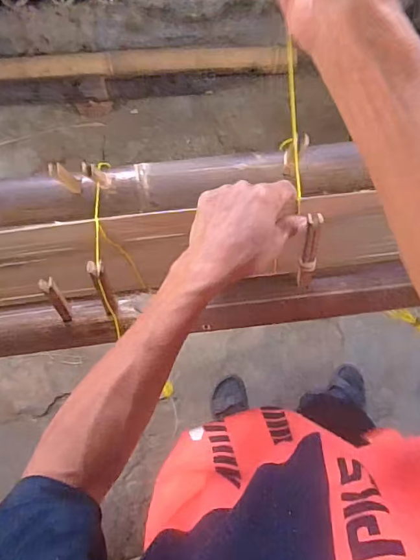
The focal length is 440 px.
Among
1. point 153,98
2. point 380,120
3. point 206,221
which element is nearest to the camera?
point 380,120

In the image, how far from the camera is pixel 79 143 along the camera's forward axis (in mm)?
1401

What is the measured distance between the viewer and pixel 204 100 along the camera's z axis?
134.6 cm

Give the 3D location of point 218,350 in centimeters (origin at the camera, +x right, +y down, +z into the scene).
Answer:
(2.4, 20.4, 126.8)

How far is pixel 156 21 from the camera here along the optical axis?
1304mm

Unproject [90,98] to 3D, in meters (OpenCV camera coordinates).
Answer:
(-0.385, -0.583, 1.405)

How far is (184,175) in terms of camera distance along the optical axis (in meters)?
0.466

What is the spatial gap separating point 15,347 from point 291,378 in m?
0.935

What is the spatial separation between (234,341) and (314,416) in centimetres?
29.4

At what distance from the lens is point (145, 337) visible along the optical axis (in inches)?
12.46

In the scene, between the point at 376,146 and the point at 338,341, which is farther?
the point at 338,341

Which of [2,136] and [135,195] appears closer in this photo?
[135,195]

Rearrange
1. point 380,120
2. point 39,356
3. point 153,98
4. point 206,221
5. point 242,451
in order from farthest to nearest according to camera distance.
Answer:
1. point 153,98
2. point 39,356
3. point 242,451
4. point 206,221
5. point 380,120

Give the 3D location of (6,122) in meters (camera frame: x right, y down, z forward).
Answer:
(-0.668, -0.515, 1.433)

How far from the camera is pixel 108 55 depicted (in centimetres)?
139.5

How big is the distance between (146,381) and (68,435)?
0.065 metres

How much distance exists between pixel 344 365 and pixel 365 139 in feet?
3.449

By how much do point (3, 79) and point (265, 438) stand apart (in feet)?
4.643

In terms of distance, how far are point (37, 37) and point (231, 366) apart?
116.5cm

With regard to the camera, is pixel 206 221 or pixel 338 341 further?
pixel 338 341

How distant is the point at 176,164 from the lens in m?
0.475

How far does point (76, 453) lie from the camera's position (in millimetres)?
301

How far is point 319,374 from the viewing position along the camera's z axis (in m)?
1.238
